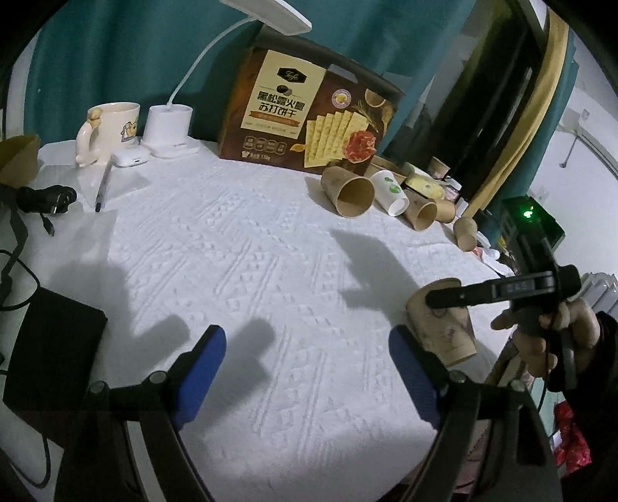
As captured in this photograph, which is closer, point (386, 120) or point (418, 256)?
point (418, 256)

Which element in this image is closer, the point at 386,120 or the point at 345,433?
the point at 345,433

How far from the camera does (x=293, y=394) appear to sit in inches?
5.95

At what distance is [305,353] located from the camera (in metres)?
0.179

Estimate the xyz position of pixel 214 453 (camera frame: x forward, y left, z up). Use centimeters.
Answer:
(10.1, 5.5, -11.5)

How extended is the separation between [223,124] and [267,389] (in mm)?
425

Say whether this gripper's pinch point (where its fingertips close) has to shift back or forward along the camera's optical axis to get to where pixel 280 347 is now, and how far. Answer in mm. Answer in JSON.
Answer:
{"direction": "forward", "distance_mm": 45}

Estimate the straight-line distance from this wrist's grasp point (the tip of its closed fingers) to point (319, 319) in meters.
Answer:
0.082

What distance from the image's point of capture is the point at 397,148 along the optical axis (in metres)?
1.229

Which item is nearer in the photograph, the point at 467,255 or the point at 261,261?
the point at 261,261

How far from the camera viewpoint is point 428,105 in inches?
41.84

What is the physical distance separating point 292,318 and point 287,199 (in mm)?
208

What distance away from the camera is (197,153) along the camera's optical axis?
35.8 cm

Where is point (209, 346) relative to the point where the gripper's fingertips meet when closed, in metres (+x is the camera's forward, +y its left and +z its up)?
(-0.037, 0.042, -0.002)

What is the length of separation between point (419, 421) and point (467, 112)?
145.5 centimetres

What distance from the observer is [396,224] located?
446 millimetres

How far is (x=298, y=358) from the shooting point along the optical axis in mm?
174

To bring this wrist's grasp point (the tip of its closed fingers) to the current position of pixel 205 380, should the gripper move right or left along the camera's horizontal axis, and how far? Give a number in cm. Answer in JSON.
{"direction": "left", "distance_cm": 4.2}

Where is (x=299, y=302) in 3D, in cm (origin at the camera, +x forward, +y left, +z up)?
(21.6, 0.6, -3.6)

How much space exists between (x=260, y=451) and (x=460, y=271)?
484 millimetres

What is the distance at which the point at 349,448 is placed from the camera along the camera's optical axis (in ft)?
0.429

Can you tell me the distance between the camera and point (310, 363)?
0.572 feet

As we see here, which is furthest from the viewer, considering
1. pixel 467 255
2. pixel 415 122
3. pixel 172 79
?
pixel 415 122

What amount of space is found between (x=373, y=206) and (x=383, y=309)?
0.918ft

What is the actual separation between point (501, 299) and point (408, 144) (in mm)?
1376

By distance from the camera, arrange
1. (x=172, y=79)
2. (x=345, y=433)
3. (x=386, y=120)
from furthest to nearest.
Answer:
(x=386, y=120) → (x=172, y=79) → (x=345, y=433)

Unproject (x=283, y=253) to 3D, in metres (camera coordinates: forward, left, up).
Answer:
(0.255, 0.024, 0.010)
